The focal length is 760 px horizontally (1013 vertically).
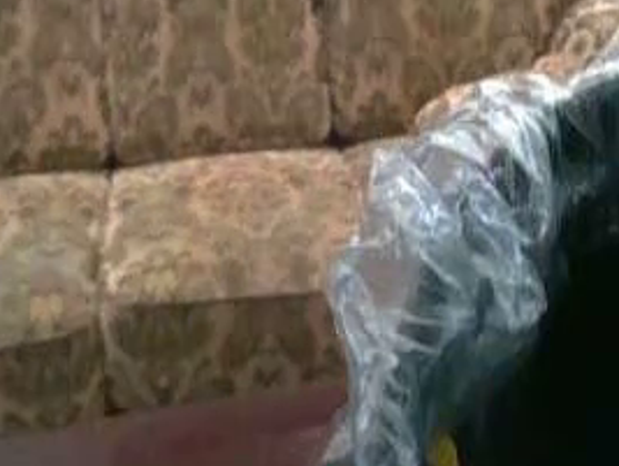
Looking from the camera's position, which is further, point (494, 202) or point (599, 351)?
point (599, 351)

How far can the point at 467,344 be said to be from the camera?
190 mm

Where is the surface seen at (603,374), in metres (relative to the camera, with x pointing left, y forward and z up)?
(-0.108, 0.274, -0.039)

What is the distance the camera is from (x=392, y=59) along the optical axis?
190.9 cm

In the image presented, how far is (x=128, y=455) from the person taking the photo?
88.5 cm

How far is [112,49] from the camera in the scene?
1.798 meters

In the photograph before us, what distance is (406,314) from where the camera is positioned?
18.5 cm

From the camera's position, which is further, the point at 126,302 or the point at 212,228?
the point at 212,228

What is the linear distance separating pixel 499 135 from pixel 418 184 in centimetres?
2.6

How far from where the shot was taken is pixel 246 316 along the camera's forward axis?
132.3 centimetres

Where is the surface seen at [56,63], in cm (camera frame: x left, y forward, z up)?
(58.7, 176.9, 29.6)

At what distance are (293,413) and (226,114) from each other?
39.86 inches

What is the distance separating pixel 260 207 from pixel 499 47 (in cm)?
78.9

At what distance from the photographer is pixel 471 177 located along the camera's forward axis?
0.200 meters

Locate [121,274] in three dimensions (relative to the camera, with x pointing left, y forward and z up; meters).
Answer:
(0.333, 1.349, -0.054)

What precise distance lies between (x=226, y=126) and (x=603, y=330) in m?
1.635

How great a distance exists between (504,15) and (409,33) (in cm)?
26.2

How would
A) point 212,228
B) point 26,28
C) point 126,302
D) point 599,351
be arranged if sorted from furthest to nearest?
point 26,28, point 212,228, point 126,302, point 599,351

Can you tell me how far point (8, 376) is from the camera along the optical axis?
1.264 m

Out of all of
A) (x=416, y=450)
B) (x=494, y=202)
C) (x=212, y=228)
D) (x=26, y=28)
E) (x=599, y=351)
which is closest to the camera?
(x=416, y=450)

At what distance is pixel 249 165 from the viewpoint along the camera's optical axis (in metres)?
1.764

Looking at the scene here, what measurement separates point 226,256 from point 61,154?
611 millimetres

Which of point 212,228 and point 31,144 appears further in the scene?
point 31,144
